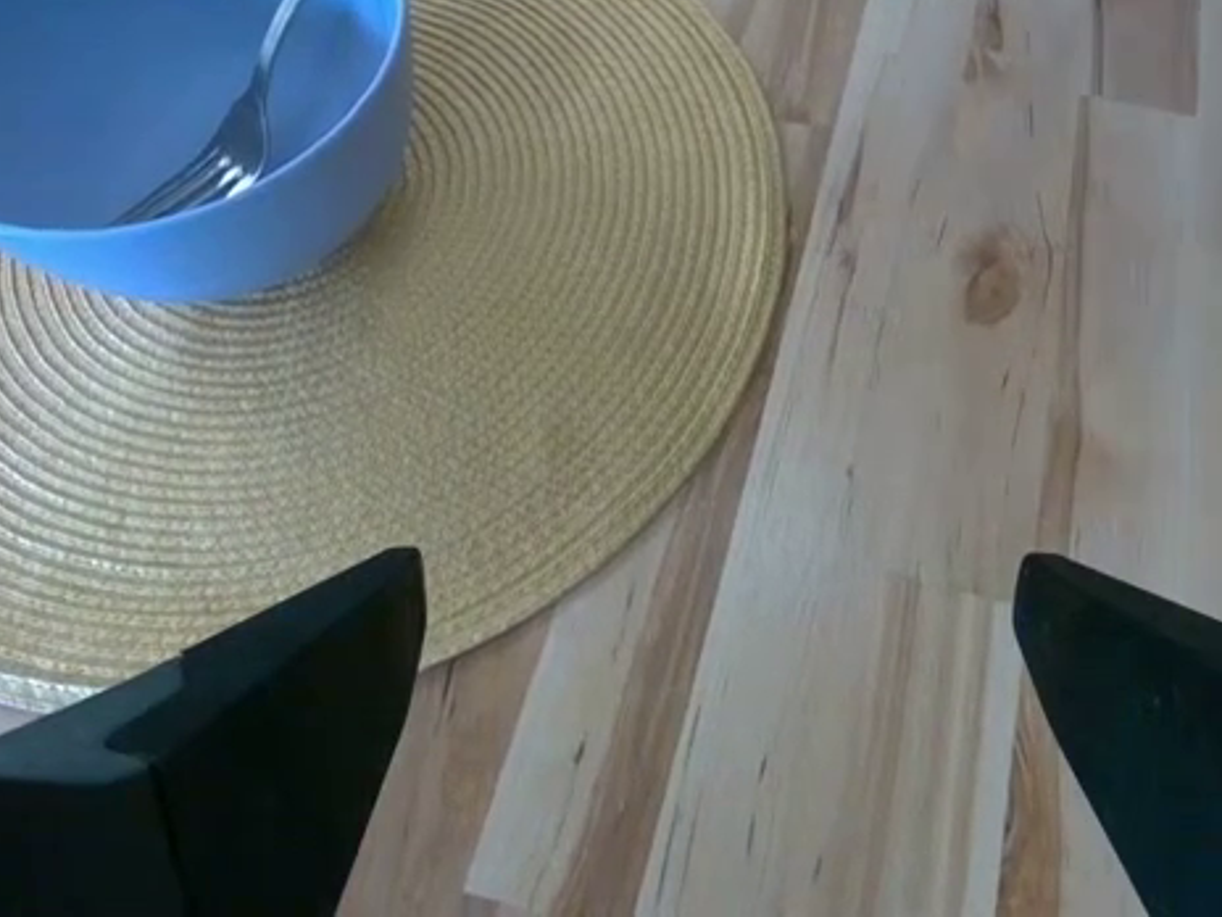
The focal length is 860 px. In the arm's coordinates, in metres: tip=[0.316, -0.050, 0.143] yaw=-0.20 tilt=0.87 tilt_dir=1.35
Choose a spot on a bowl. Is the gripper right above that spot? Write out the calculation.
Bowl: pixel (143, 101)
Spot straight below the gripper: (686, 780)
Gap right in the picture: about -0.191 m
Gap up in the picture: about 0.216 m
Picture right, in the arm's axes = (cos(yaw), sin(yaw)) = (cos(-0.20), sin(-0.20)) = (0.980, -0.199)
Picture up, in the arm's axes = (-sin(yaw), cos(yaw)) = (0.199, 0.980)
Move = gap right * picture right + gap up * picture up = -0.191 * (0.980, -0.199) + 0.216 * (0.199, 0.980) = (-0.144, 0.250) m
Goal = tip + move = (0.316, -0.050) + (-0.144, 0.250) = (0.172, 0.200) m
Distance to move = sqrt((-0.144)^2 + 0.250^2) = 0.289 m
Lined up (within 0.02 m)? 0.289 >= 0.02, so no
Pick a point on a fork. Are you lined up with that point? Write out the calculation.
Fork: pixel (230, 140)
Spot straight below the gripper: (686, 780)
Gap right in the picture: about -0.162 m
Gap up in the picture: about 0.209 m
Picture right, in the arm's axes = (cos(yaw), sin(yaw)) = (cos(-0.20), sin(-0.20)) = (0.980, -0.199)
Picture up, in the arm's axes = (-sin(yaw), cos(yaw)) = (0.199, 0.980)
Move = gap right * picture right + gap up * picture up = -0.162 * (0.980, -0.199) + 0.209 * (0.199, 0.980) = (-0.117, 0.237) m
Goal = tip + move = (0.316, -0.050) + (-0.117, 0.237) = (0.199, 0.187) m
Distance to move = sqrt((-0.117)^2 + 0.237^2) = 0.264 m
Lined up (within 0.02 m)? 0.264 >= 0.02, so no
